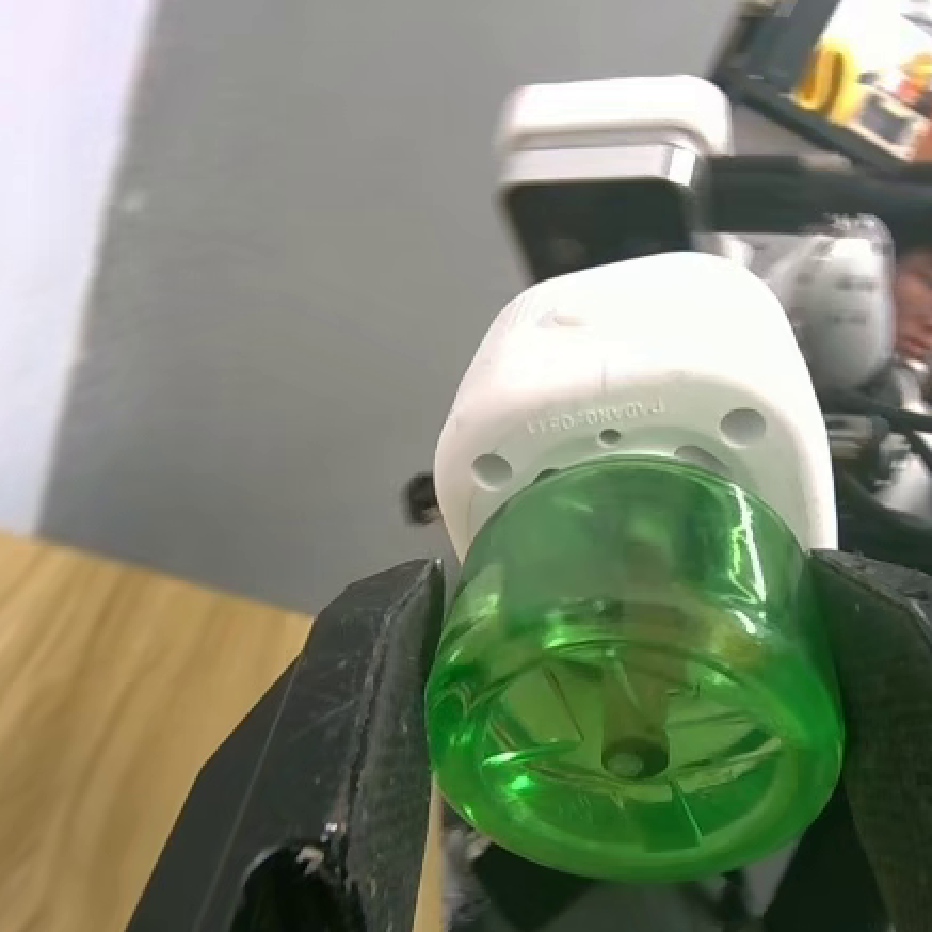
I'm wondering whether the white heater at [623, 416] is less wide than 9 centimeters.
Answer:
Yes.
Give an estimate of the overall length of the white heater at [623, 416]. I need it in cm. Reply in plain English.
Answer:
Probably 8.4 centimeters.
